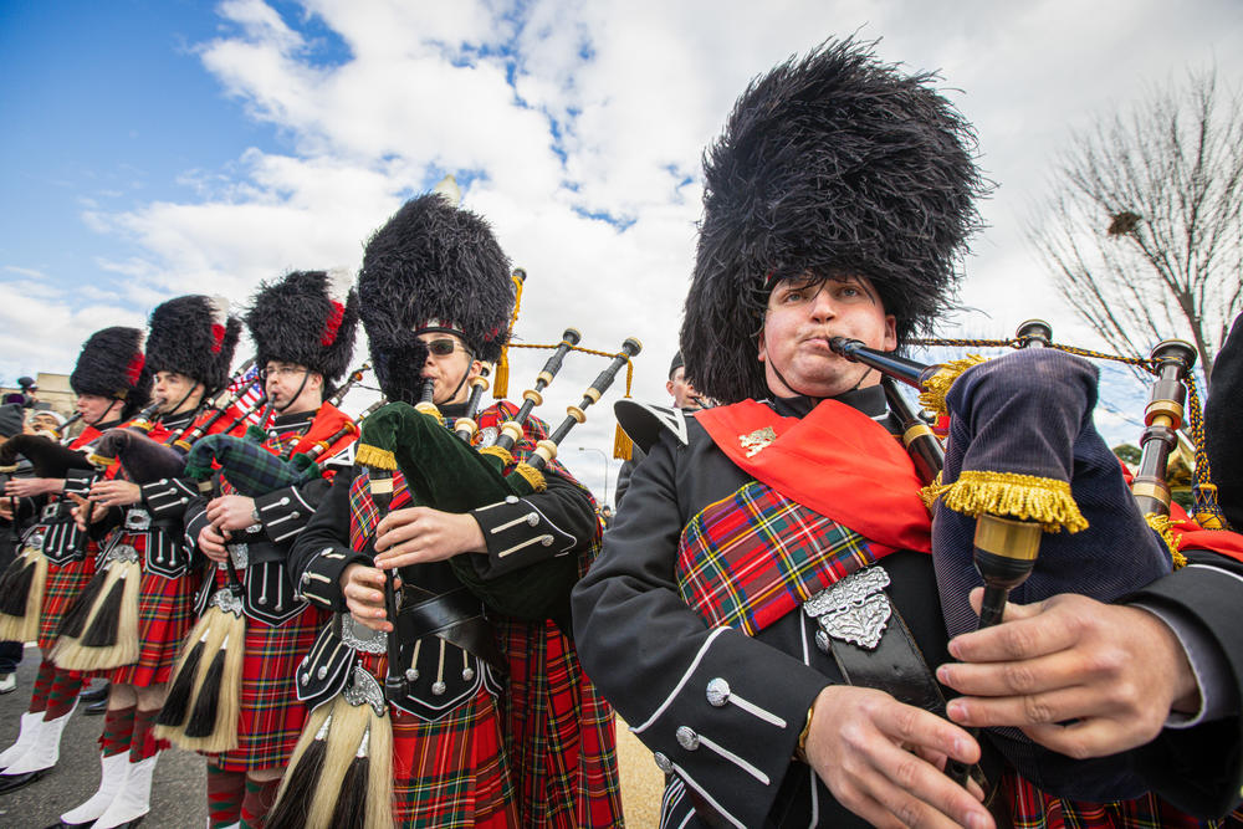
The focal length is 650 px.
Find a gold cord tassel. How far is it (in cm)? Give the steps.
Location: (1011, 499)
Edges: (925, 487), (1085, 518)
Apparent size = √((1085 − 925)² + (518 − 487)²) = 163 px
Actual size ≈ 14.5 cm
Depth = focal length × actual size / apparent size = 650 × 14.5 / 163 = 57.8 cm
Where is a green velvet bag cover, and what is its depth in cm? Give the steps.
Location: (466, 492)
Edges: (387, 405), (558, 614)
Apparent size = √((558 − 387)² + (614 − 405)²) = 270 px
Actual size ≈ 47.6 cm
Depth = focal length × actual size / apparent size = 650 × 47.6 / 270 = 114.6 cm
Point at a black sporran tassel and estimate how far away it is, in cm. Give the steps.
Location: (180, 690)
Edges: (162, 736), (201, 639)
Apparent size = √((201 − 162)² + (736 − 639)²) = 105 px
Actual size ≈ 26.3 cm
Depth = focal length × actual size / apparent size = 650 × 26.3 / 105 = 162.8 cm
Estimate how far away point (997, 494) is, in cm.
58.0
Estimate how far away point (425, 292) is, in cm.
170.3
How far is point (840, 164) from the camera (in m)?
1.112
